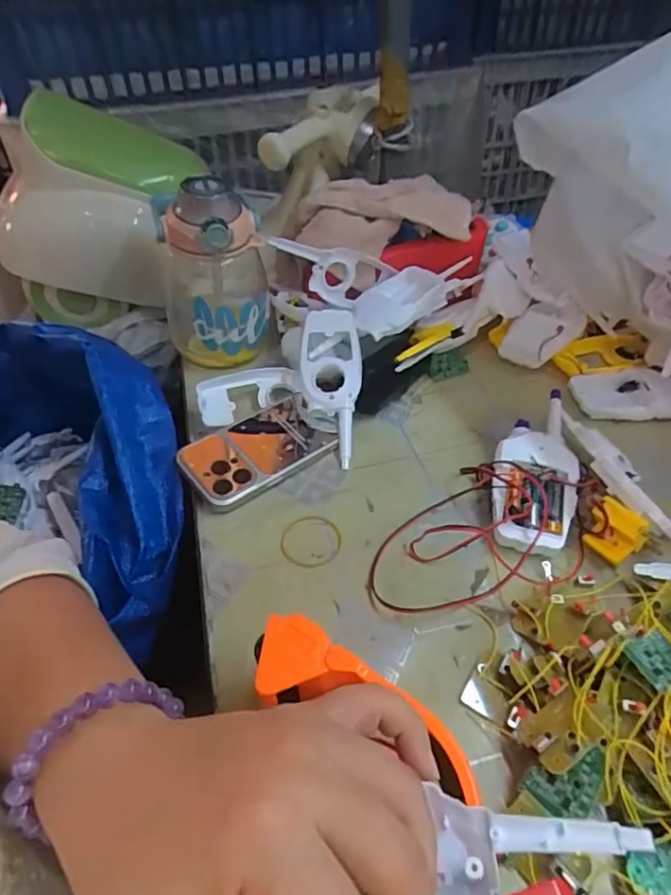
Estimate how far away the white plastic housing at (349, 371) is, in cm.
52.3
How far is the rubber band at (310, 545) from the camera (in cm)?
43.4
